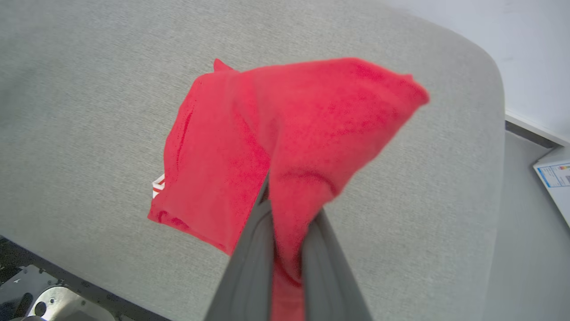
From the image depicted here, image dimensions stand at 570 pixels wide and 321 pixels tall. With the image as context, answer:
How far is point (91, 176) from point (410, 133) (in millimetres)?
387

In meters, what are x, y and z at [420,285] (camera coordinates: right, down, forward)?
(0.156, 0.147, 0.240)

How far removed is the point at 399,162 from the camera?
0.267 metres

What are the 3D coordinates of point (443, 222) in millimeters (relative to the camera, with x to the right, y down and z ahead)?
(194, 79, 257)

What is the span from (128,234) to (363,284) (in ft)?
0.866

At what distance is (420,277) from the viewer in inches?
9.53

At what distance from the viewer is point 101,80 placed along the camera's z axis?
0.258m

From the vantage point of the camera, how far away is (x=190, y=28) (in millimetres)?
287

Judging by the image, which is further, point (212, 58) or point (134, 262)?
point (212, 58)

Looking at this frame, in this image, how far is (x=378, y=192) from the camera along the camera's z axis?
0.840 feet

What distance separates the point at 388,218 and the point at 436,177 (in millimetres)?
86

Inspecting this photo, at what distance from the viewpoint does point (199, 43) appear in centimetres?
28.0

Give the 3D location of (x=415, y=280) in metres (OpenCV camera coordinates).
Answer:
(0.151, 0.141, 0.241)

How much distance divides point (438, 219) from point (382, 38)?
0.261 meters

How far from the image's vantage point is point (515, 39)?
454 mm

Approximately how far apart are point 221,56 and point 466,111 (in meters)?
0.348

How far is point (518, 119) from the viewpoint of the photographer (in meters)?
0.643

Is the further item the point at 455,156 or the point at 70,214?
the point at 455,156

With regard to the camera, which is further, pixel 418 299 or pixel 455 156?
pixel 455 156

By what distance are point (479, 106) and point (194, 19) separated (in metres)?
0.424

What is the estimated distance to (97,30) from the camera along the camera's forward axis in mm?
276
